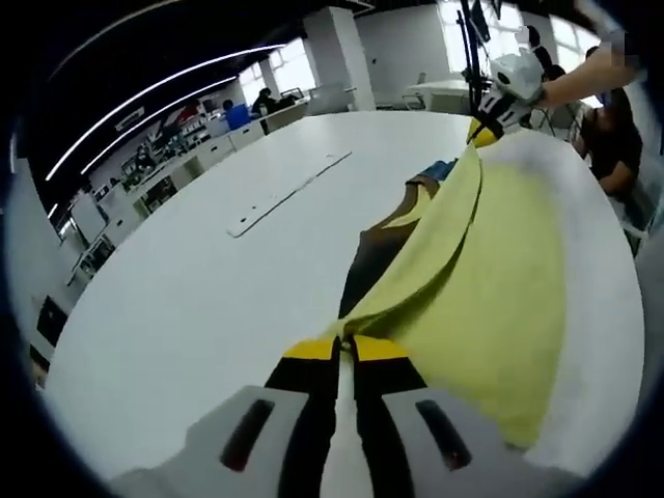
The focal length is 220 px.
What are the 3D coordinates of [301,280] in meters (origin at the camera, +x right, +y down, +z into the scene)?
(-0.040, 0.035, 0.207)

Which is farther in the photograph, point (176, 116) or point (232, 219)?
point (176, 116)

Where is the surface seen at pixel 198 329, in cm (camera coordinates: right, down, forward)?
(-15.3, 9.1, 18.3)

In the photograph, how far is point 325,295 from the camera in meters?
0.189

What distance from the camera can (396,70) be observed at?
335.9 cm

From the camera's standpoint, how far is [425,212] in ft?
0.681

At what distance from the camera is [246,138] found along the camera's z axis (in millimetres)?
1879

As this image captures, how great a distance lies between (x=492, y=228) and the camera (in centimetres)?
19.2

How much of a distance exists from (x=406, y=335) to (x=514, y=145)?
49.3 centimetres

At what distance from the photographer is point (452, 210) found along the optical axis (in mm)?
210

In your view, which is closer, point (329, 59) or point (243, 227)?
point (243, 227)

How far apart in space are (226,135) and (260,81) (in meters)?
4.507

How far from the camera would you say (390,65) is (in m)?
3.356

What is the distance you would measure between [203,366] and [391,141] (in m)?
0.507

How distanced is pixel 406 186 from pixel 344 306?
0.194 metres

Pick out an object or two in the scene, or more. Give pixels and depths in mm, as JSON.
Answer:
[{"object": "white table", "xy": [198, 301], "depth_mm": 213}]

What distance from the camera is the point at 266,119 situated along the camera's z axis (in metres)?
2.109

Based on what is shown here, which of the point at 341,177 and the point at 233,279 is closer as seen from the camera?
the point at 233,279
